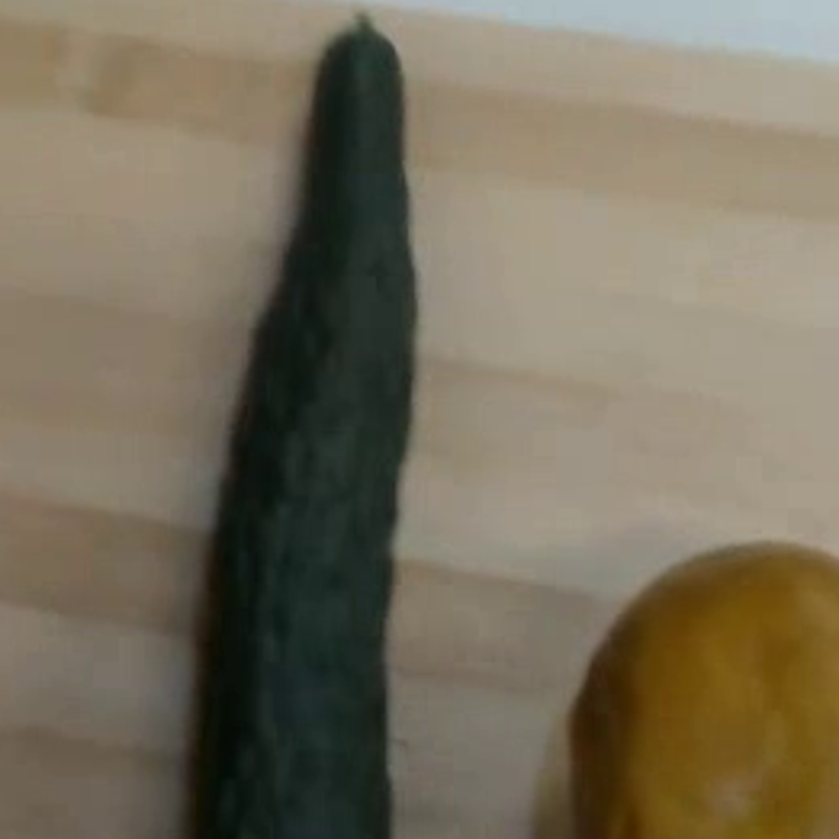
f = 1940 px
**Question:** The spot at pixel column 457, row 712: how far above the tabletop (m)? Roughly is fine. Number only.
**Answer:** 0.00

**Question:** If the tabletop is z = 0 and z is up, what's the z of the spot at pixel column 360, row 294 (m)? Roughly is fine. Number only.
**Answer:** 0.03

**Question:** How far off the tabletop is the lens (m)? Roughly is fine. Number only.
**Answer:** 0.33

